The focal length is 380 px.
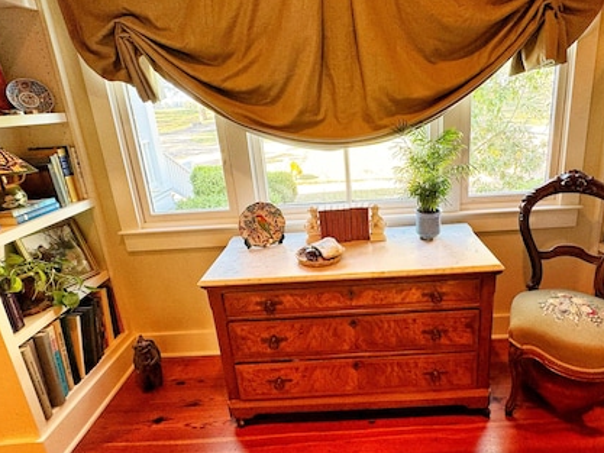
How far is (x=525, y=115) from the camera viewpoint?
163cm

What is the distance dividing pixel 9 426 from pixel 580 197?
261 cm

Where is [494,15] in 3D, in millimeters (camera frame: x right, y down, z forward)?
(773, -844, 1367)

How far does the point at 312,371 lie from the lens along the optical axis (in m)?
1.59

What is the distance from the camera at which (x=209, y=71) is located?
1.60 metres

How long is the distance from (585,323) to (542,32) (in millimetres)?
1139

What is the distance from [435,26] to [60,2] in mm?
1507

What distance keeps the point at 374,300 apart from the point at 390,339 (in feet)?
0.62

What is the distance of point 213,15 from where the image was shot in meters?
1.54

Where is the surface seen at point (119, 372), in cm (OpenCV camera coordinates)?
(-89, 73, 208)

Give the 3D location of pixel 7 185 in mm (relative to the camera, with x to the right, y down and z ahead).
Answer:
(-1076, -158, 1568)

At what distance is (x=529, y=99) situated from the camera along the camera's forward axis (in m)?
1.60

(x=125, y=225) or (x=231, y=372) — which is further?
(x=125, y=225)

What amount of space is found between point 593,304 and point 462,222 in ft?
2.12

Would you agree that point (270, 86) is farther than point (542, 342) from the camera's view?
Yes

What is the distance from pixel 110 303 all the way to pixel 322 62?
5.14 ft

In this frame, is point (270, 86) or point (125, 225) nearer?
point (270, 86)

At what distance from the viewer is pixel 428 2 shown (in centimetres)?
141

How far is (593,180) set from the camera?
4.62 feet

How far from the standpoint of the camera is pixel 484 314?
140cm

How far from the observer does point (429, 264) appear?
1395 mm
